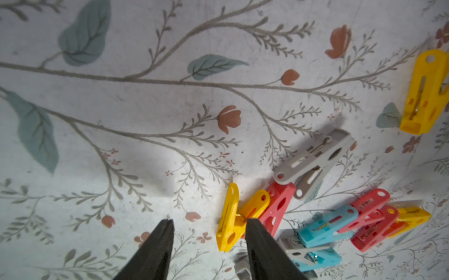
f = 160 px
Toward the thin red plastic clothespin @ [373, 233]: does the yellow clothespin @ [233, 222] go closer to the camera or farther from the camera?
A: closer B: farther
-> B: farther
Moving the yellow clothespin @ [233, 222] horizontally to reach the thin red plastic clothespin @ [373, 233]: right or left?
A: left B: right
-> B: right
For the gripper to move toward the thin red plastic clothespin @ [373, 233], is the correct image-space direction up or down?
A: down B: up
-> A: down
